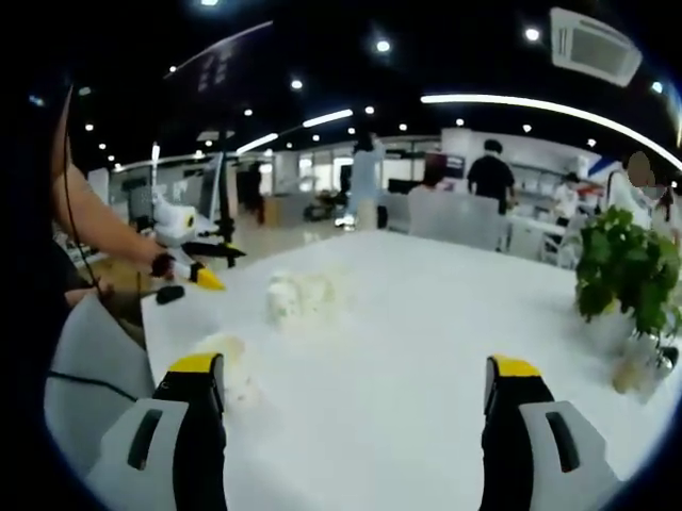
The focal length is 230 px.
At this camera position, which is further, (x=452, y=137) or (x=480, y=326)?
(x=452, y=137)

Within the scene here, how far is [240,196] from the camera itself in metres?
5.056

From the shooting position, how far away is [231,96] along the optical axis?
2697 mm

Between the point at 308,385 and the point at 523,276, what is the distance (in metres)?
0.776

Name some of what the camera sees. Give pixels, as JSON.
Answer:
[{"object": "lone cup", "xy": [225, 360]}]

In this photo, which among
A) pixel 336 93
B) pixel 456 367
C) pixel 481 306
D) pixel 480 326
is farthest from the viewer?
pixel 336 93

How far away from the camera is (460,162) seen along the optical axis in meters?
2.646

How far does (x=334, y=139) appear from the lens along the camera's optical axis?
5.032 m

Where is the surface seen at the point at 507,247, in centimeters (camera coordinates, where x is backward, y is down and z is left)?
(-226.1, -14.1, -188.6)

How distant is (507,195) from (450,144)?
316.7cm

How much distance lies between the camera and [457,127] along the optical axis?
4.049 meters

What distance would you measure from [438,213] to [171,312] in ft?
3.975

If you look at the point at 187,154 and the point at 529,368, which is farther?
the point at 187,154

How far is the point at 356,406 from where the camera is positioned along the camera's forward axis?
249mm

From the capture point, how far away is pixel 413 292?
0.562m

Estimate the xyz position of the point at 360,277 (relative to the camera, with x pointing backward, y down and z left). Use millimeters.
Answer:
(-651, 53, -26)

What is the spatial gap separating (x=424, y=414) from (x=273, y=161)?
5817 mm

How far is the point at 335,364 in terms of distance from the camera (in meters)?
0.325
